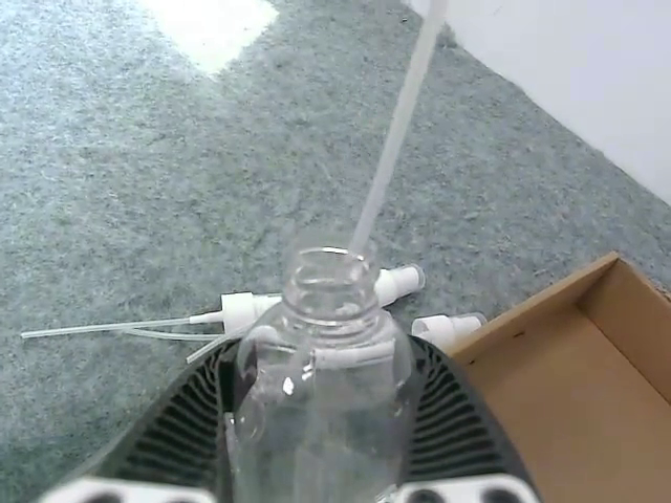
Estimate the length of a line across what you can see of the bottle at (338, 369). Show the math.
Physical span ≈ 4.2 cm
Endpoints: (236, 368), (412, 370)
Span in pixels = √((412 − 236)² + (370 − 368)²) = 176 px
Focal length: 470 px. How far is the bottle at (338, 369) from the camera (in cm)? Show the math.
Distance from the camera = focal length × physical span / span in pixels = 470 × 4.2 / 176 = 11.2 cm
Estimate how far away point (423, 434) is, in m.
0.092
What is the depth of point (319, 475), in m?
0.109
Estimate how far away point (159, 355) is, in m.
0.242
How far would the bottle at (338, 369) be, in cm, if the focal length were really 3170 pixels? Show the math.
Distance from the camera = focal length × physical span / span in pixels = 3170 × 4.2 / 176 = 75.6 cm
